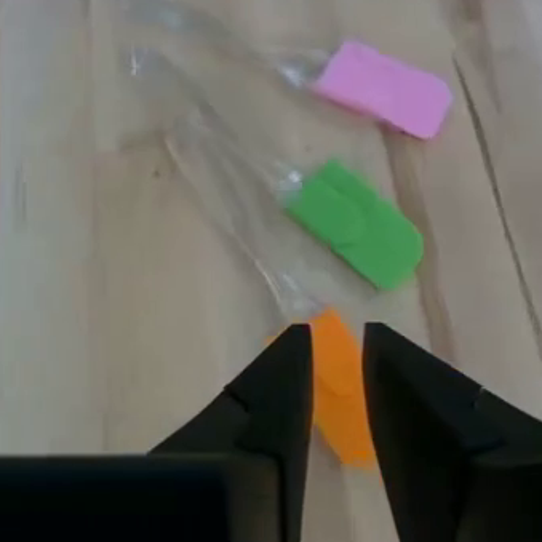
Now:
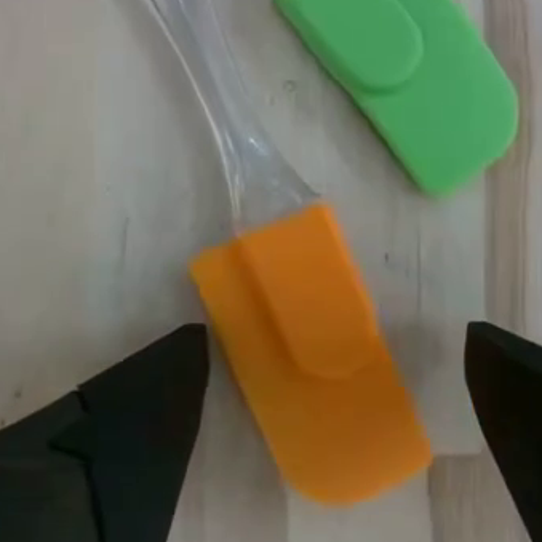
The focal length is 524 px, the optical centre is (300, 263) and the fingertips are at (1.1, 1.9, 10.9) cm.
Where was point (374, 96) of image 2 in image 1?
[344, 248]
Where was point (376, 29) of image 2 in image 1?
[338, 216]
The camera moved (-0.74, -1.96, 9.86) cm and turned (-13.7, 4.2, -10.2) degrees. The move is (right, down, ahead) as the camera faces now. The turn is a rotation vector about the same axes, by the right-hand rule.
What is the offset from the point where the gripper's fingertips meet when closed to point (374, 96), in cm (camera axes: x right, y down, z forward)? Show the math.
In image 1: (344, 248)
Lens distortion: small
Corrected for the turn = (344, 248) rotated by (13.7, -4.2, 10.2) degrees = (320, 125)
Disparity in x = 320 - 374 = -54 px
Pixels from centre = 320 - 300 = 20 px
Depth = (focal length * move right - pixels from centre * move ahead) / disparity = (524 * (-0.74) - 20 * 9.86) / (-54) = (-387.76 - 197.2) / (-54) = -584.96 / (-54) = 10.8 cm
Right of the camera = (x - centre x) * depth / focal length = (374 - 300) * 10.8 / 524 = 1.5 cm
Down from the camera = (y - centre y) * depth / focal length = (96 - 263) * 10.8 / 524 = -3.4 cm
Offset = (right, down, depth) - fingertips = (1.5, -3.4, 10.8) - (1.1, 1.9, 10.9) = (0.4, -5.3, -0.1) cm
If I closed now, would that point be between the fingertips? no
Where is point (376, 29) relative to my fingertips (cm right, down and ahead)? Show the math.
In image 1: (338, 216)
Lens distortion: small
Corrected for the turn = (338, 216) rotated by (13.7, -4.2, 10.2) degrees = (320, 90)
Disparity in y = 90 - 29 = 61 px
Pixels from centre = 90 - 263 = -173 px
Depth = (focal length * move down - pixels from centre * move ahead) / disparity = (524 * (-1.96) - (-173) * 9.86) / 61 = (-1027.04 - (-1705.78)) / 61 = 678.74 / 61 = 11.1 cm
Right of the camera = (x - centre x) * depth / focal length = (376 - 300) * 11.1 / 524 = 1.6 cm
Down from the camera = (y - centre y) * depth / focal length = (29 - 263) * 11.1 / 524 = -5.0 cm
Offset = (right, down, depth) - fingertips = (1.6, -5.0, 11.1) - (1.1, 1.9, 10.9) = (0.5, -6.9, 0.2) cm
If I closed now, would that point be between the fingertips? no
